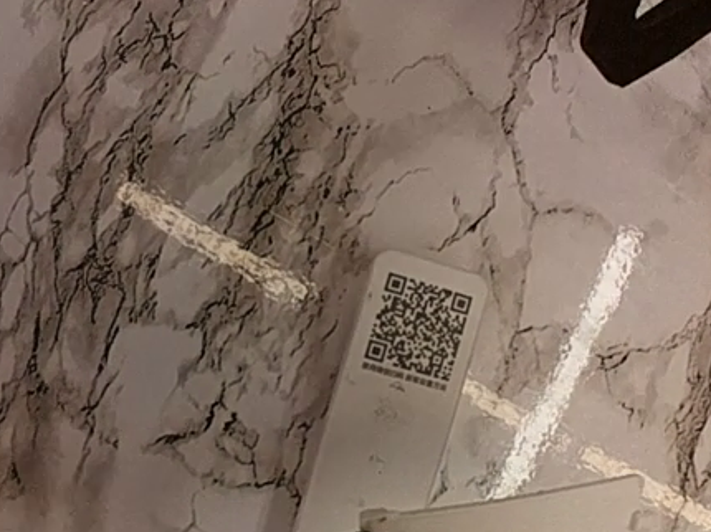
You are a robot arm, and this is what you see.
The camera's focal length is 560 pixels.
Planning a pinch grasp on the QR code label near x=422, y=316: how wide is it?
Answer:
About 2.6cm.
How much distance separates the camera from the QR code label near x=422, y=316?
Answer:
About 15.7cm.
